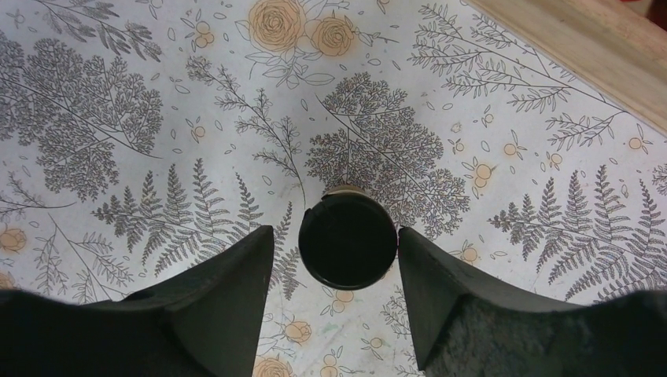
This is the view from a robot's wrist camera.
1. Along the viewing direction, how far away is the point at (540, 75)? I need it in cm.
23.5
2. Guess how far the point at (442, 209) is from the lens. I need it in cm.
24.1
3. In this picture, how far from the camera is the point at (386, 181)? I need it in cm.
24.1
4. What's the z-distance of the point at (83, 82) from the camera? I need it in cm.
23.9
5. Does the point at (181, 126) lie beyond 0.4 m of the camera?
no
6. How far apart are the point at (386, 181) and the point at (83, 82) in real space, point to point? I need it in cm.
22.5
